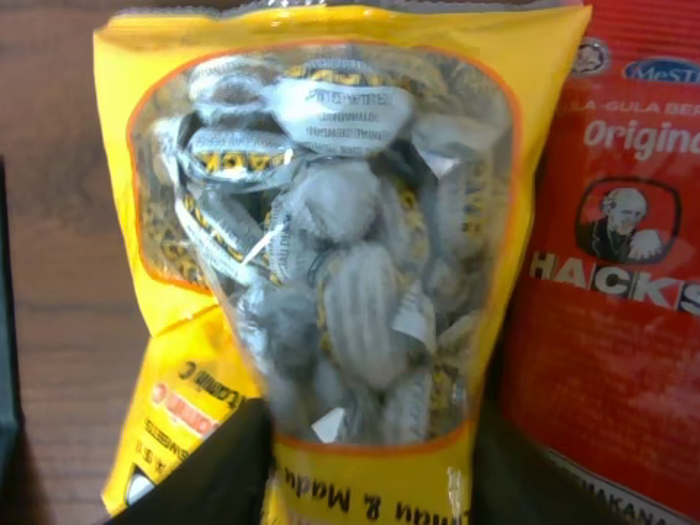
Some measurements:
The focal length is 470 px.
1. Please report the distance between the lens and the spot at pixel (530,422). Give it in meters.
Roughly 0.093m
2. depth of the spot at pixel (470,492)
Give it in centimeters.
Roughly 7.2cm
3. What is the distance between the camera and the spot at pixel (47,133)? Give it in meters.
Roughly 0.136m
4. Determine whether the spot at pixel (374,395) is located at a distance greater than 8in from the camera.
No
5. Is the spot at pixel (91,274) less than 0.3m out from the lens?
Yes
